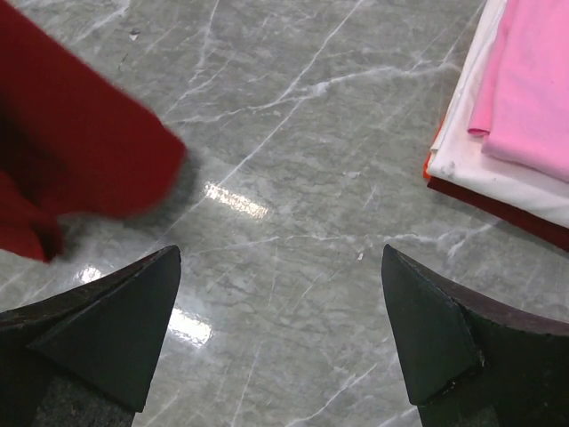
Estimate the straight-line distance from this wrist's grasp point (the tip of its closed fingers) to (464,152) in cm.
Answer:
21.3

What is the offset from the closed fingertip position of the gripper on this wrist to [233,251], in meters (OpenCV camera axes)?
(-0.053, 0.021, 0.203)

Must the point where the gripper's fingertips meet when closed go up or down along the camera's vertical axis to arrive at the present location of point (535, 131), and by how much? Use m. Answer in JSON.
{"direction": "up", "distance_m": 0.077}

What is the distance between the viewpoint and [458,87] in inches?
13.00

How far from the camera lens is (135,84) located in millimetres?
399

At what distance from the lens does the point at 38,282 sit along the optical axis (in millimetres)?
363

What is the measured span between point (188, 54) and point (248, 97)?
9.2 cm

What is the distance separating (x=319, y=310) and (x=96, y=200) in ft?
0.824

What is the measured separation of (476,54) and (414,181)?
0.130m

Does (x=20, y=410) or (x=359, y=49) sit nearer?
(x=20, y=410)

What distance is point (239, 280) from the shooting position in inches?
13.64

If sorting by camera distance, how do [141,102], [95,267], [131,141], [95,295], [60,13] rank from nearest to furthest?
[95,295] → [131,141] → [95,267] → [141,102] → [60,13]

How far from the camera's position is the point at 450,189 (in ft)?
1.093

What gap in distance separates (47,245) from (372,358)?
34.8 cm

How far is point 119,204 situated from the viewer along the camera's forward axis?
0.355 m

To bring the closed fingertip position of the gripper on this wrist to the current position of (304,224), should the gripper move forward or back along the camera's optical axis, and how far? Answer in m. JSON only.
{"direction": "forward", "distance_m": 0.203}

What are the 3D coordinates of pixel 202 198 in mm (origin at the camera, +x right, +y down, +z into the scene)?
(-93, -13, 366)

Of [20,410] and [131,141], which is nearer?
[20,410]

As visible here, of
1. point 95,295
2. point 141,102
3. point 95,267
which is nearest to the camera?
point 95,295

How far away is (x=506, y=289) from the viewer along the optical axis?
325mm

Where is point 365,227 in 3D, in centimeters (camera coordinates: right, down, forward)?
(7.4, 1.5, 34.7)

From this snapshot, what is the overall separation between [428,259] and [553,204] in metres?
0.111

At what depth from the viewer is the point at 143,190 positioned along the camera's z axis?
1.157ft

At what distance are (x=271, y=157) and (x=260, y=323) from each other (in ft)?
0.552

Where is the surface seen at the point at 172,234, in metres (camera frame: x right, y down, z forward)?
(-0.123, 0.023, 0.361)

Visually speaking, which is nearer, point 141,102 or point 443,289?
point 443,289

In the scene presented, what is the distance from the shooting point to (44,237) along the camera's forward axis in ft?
1.179
